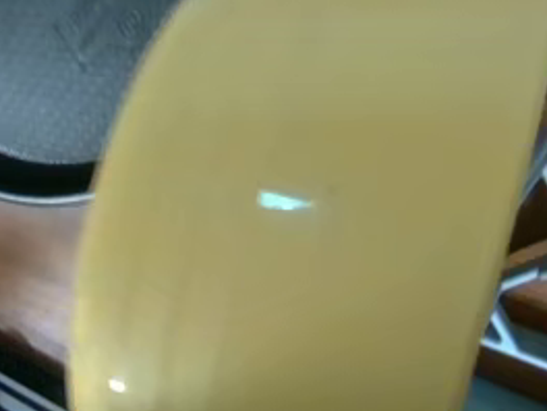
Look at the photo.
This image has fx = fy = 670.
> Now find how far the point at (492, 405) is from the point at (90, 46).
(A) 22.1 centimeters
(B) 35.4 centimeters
A
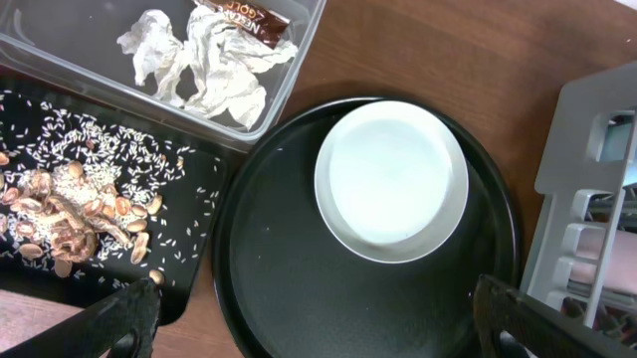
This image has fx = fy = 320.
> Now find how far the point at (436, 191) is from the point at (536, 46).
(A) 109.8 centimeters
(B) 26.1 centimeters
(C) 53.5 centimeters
B
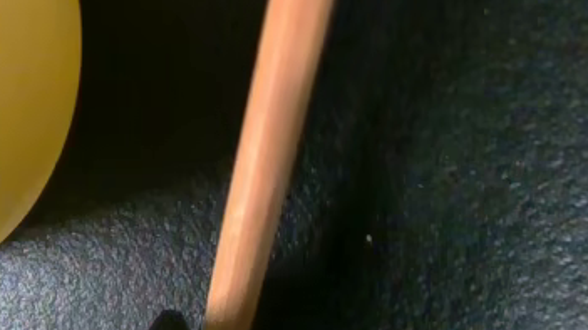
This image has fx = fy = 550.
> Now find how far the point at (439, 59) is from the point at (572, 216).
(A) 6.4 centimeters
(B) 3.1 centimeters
B
